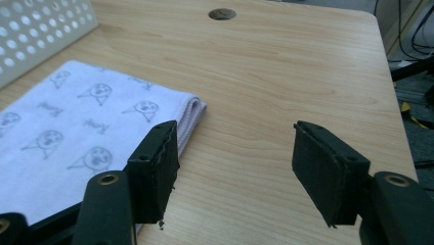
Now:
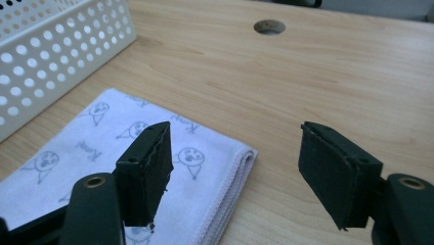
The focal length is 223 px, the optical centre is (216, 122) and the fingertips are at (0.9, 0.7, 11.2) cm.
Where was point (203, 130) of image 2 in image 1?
[157, 87]
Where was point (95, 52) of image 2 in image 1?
[56, 34]
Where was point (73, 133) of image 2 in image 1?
[34, 96]
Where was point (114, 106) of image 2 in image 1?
[75, 73]
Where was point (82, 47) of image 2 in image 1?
[41, 27]
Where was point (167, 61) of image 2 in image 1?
[128, 43]
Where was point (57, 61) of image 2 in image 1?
[15, 40]
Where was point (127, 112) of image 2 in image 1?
[87, 77]
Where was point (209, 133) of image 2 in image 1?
[162, 89]
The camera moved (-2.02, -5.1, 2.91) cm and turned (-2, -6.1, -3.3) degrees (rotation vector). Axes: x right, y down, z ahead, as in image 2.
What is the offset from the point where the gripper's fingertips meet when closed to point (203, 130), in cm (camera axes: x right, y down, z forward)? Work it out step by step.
In image 1: (157, 87)
Lens distortion: small
Corrected for the turn = (157, 87) rotated by (2, 6.1, 3.3) degrees = (184, 77)
Parallax in y = 77 - 130 = -53 px
Pixels from centre = 77 - 122 = -45 px
Depth = (focal length × move down - pixels from centre × move ahead) / parallax = (223 × (-5.1) - (-45) × 2.91) / (-53) = (-1137.3 - (-130.95)) / (-53) = -1006.35 / (-53) = 19.0 cm
Right of the camera = (x - centre x) × depth / focal length = (203 - 216) × 19.0 / 223 = -1.1 cm
Down from the camera = (y - centre y) × depth / focal length = (130 - 122) × 19.0 / 223 = 0.7 cm
From the fingertips = (right, down, depth) - fingertips = (-1.1, 0.7, 19.0) - (0.9, 0.7, 11.2) = (-2.0, 0.0, 7.8) cm
Between the fingers? no
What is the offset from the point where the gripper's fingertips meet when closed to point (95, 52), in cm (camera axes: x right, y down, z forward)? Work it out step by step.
In image 1: (56, 34)
Lens distortion: small
Corrected for the turn = (56, 34) rotated by (2, 6.1, 3.3) degrees = (93, 23)
Parallax in y = 23 - 52 = -29 px
Pixels from centre = 23 - 122 = -99 px
Depth = (focal length × move down - pixels from centre × move ahead) / parallax = (223 × (-5.1) - (-99) × 2.91) / (-29) = (-1137.3 - (-288.09)) / (-29) = -849.21 / (-29) = 29.3 cm
Right of the camera ≈ -16.0 cm
Down from the camera ≈ -9.3 cm
From the fingertips = (right, down, depth) - fingertips = (-16.0, -9.3, 29.3) - (0.9, 0.7, 11.2) = (-16.9, -10.0, 18.1) cm
Between the fingers? no
